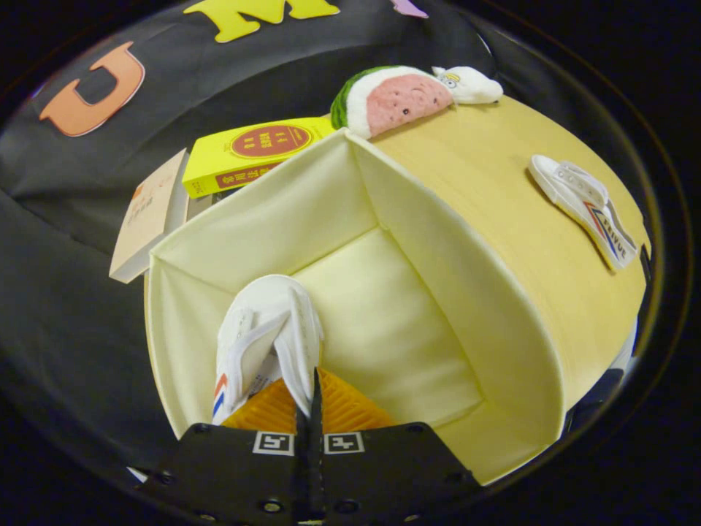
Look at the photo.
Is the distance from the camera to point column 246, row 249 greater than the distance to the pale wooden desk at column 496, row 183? no
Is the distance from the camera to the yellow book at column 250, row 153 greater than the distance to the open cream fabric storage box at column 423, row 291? yes
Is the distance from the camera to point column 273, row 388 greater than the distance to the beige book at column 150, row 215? no
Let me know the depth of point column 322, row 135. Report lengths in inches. 13.5
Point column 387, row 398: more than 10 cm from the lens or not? yes
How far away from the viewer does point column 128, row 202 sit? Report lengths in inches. 16.8
